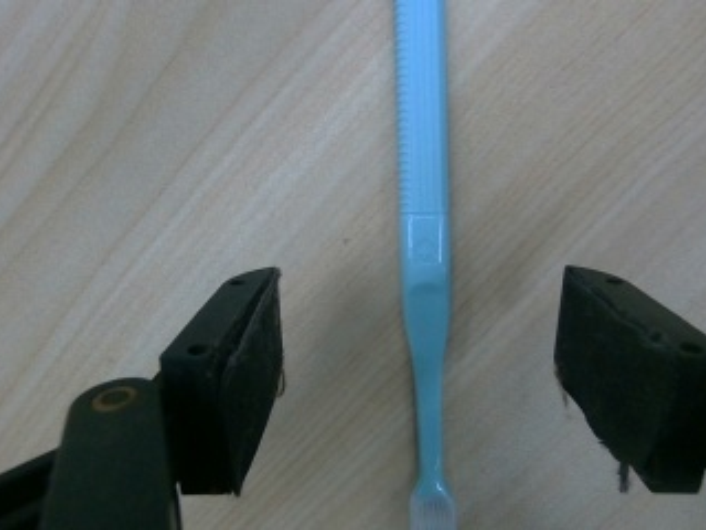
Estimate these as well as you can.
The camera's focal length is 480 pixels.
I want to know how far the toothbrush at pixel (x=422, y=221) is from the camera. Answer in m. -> approximately 0.123 m
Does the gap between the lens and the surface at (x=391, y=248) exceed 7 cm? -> yes
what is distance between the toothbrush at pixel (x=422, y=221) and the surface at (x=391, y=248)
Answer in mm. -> approximately 12 mm
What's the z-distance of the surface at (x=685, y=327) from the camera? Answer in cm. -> approximately 6.9 cm
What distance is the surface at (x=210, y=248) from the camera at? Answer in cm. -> approximately 13.6 cm
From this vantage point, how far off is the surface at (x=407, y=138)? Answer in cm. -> approximately 12.2 cm
